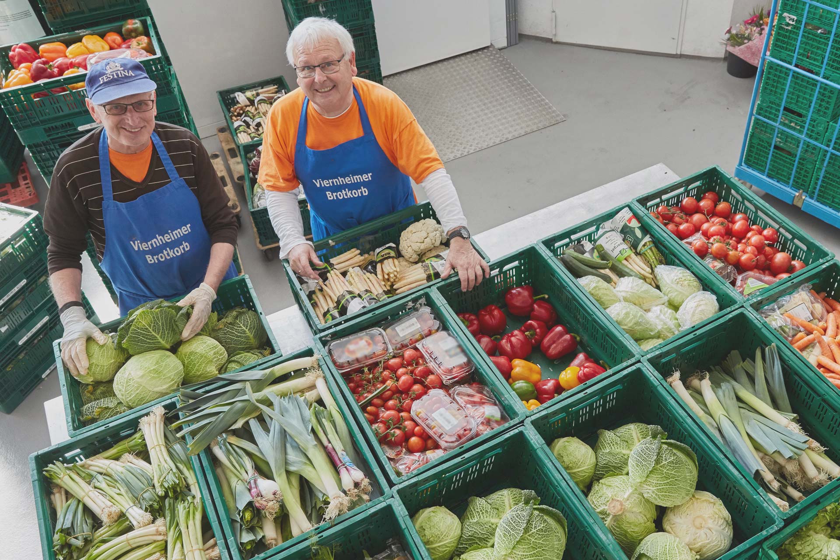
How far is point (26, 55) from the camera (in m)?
4.852
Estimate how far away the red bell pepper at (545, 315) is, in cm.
310.7
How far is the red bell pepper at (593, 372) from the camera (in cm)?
276.8
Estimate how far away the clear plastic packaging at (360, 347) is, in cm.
284.0
